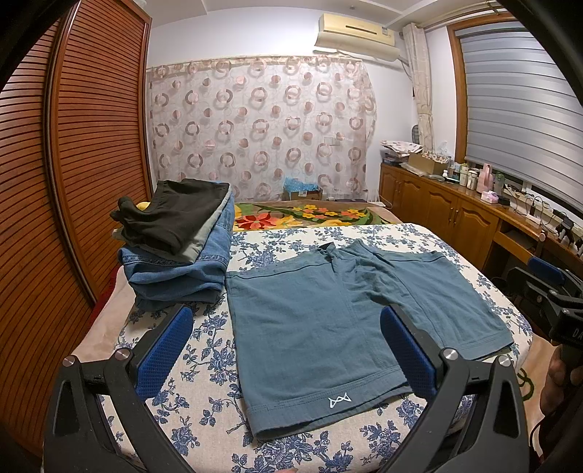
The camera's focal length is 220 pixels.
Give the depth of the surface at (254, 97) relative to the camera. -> 1.79 m
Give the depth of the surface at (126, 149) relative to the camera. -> 0.86 m
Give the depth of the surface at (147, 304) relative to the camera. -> 0.28 m
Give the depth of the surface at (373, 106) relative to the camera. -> 1.90 m
